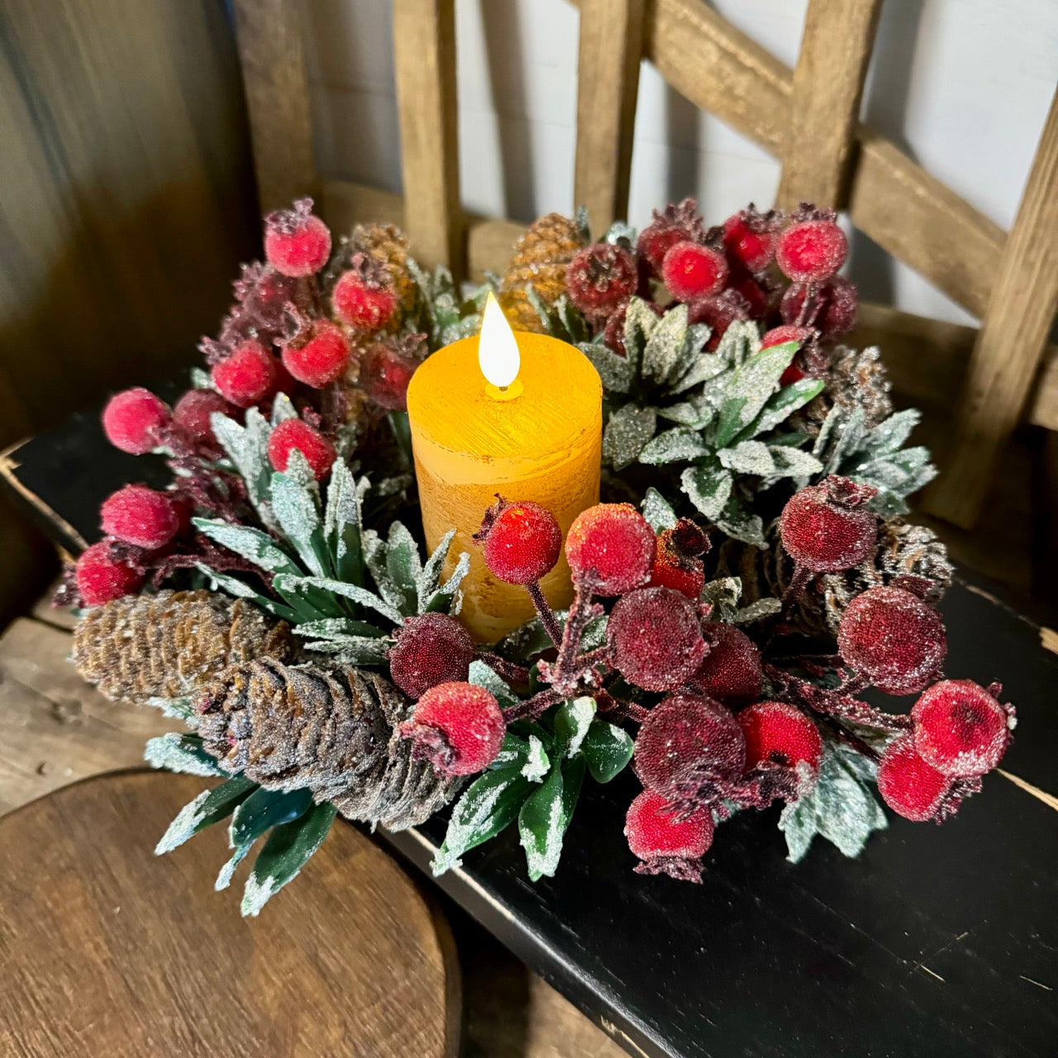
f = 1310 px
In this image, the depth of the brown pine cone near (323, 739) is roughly 0.37 m.
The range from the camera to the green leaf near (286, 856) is 0.39 m.
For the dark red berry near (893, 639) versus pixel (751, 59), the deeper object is pixel (751, 59).
